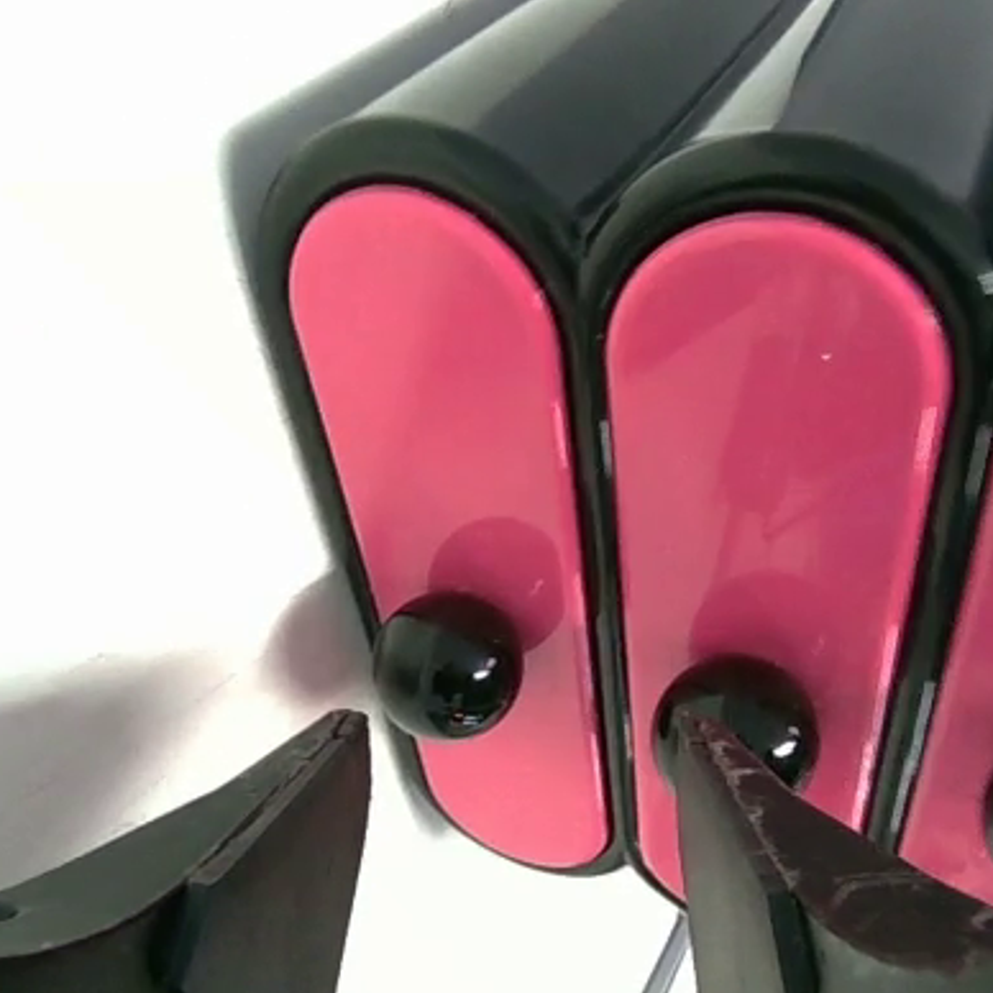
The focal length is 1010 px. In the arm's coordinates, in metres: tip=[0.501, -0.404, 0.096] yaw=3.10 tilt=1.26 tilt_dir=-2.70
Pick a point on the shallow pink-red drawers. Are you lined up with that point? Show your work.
Shallow pink-red drawers: at (781, 484)
Spot straight below the gripper: (157, 662)
Offset right in the image: about 0.034 m
Offset up in the image: about 0.032 m
Image right, in the arm's axes = (cos(yaw), sin(yaw)) = (cos(3.10), sin(3.10)) = (-0.999, 0.042)
Image up, in the arm's axes = (-sin(yaw), cos(yaw)) = (-0.042, -0.999)
Move = offset right * image right + offset up * image up = 0.034 * (-0.999, 0.042) + 0.032 * (-0.042, -0.999) = (-0.035, -0.031) m
Target = tip + move = (0.501, -0.404) + (-0.035, -0.031) = (0.466, -0.435) m
Length of the move = sqrt((-0.035)^2 + (-0.031)^2) = 0.047 m
Lined up (within 0.02 m)? 0.047 >= 0.02, so no
